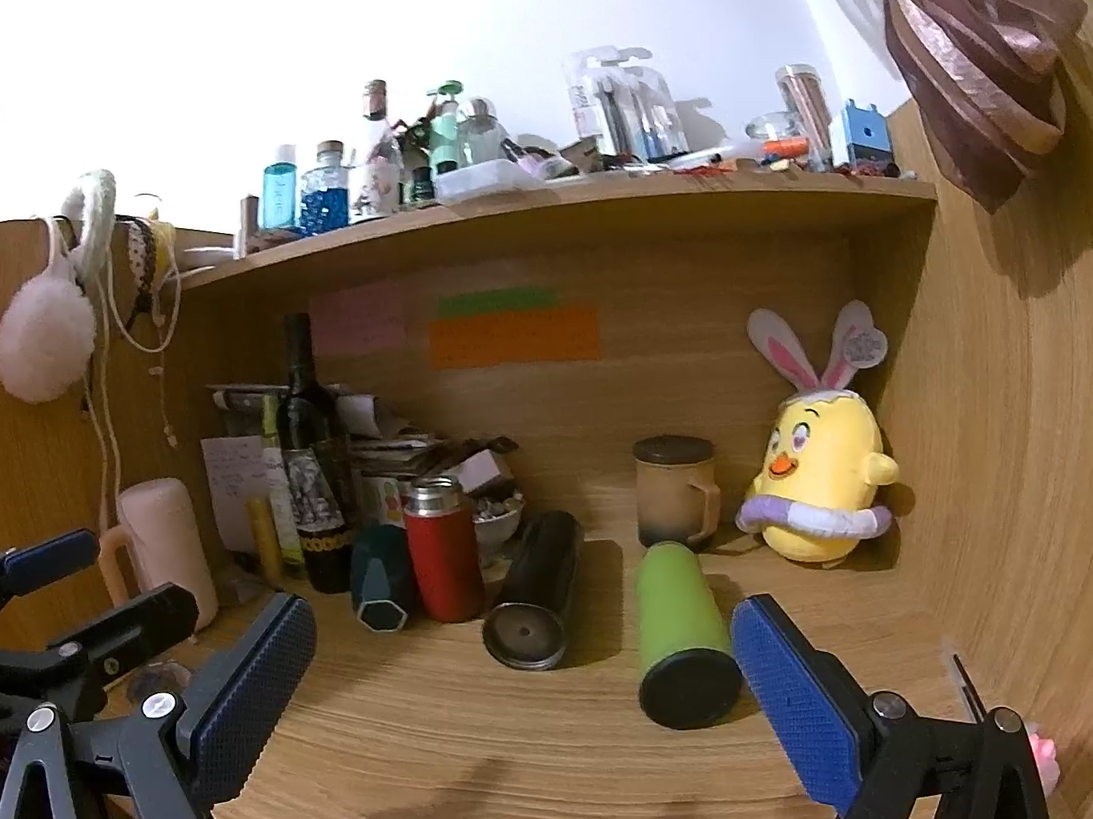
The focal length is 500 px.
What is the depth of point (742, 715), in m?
0.271
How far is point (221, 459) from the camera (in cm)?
51.7
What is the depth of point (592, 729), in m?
0.285
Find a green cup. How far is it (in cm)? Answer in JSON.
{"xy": [689, 686], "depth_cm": 26.1}
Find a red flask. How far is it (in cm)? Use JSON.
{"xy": [440, 520], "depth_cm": 40.4}
